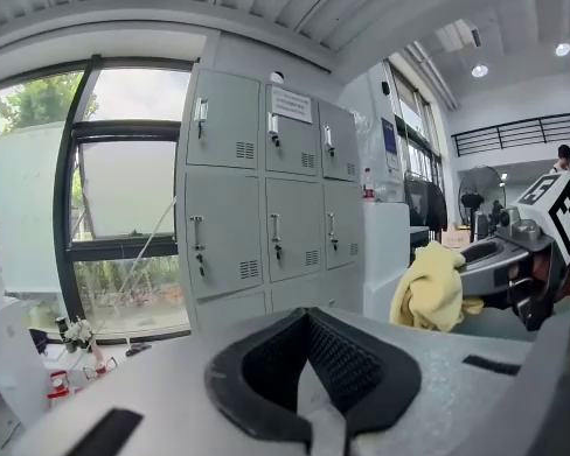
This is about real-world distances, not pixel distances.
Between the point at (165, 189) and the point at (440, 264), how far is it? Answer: Roughly 156.0 centimeters.
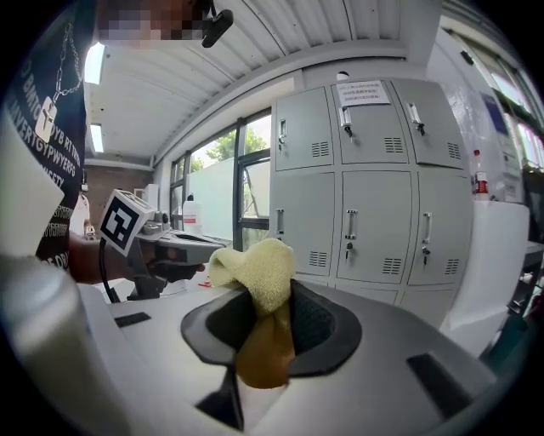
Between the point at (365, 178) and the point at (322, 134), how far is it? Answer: Roughly 25.4 centimeters.
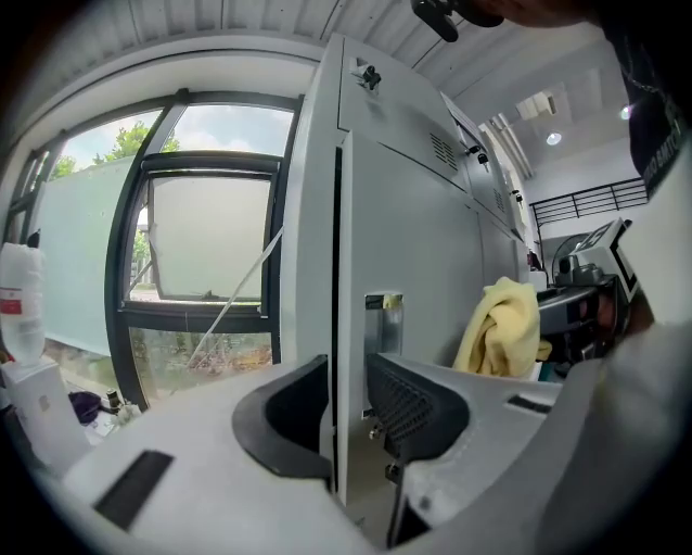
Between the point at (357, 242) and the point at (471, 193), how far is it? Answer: Roughly 30.9 centimeters.
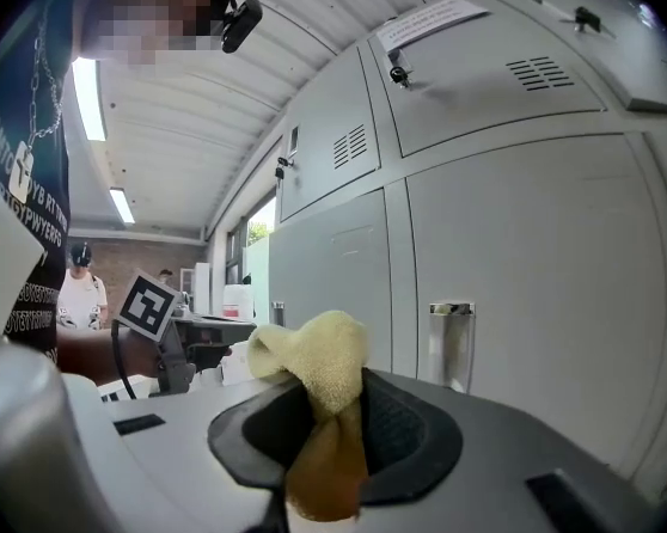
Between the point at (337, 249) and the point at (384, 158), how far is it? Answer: Roughly 14.3 centimeters.
